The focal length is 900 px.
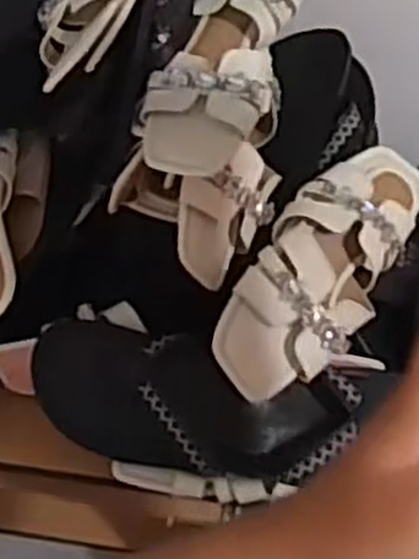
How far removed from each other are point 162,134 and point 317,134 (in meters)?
0.183

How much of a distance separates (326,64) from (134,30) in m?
0.223

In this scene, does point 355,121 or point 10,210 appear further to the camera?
point 355,121

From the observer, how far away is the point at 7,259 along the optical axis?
2.371 feet

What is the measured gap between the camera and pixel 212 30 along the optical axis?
2.545 ft

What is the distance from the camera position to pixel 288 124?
847 millimetres

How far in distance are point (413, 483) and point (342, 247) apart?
45.9 cm

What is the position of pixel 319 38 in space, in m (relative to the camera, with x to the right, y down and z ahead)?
(0.111, -0.243, 0.899)

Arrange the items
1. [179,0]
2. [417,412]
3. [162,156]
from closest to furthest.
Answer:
[417,412] < [162,156] < [179,0]

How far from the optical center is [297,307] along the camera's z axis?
2.391ft

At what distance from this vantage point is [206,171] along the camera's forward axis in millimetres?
713

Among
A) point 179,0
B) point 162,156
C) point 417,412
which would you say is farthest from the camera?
point 179,0

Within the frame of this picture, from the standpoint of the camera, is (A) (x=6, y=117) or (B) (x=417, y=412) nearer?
(B) (x=417, y=412)

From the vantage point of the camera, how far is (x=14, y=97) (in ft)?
2.525

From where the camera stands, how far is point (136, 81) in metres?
0.766

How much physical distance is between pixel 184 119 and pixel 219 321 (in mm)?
163

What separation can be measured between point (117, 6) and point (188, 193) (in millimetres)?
165

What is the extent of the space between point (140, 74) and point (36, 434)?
0.329 metres

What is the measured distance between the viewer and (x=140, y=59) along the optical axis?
0.758m

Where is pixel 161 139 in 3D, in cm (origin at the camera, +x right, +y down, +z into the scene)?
(-3.9, -11.3, 71.8)

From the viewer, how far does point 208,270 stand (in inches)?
30.24

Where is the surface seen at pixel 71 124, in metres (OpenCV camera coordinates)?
(-0.121, -0.136, 0.780)

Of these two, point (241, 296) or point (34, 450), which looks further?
point (34, 450)
